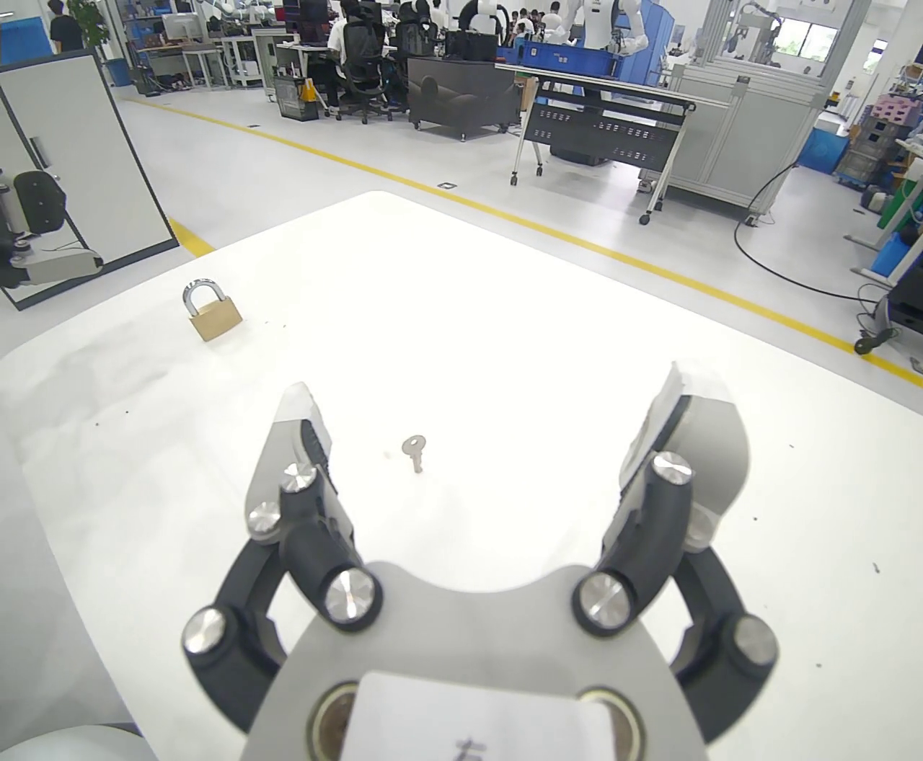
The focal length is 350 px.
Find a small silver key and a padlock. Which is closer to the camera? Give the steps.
Small silver key: at (412, 447), depth ~ 27.8 cm
Padlock: at (216, 318), depth ~ 36.4 cm
Compare the depths: 27.8 < 36.4
Closer: small silver key
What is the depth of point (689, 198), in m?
2.71
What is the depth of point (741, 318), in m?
1.62
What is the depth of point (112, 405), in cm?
30.3
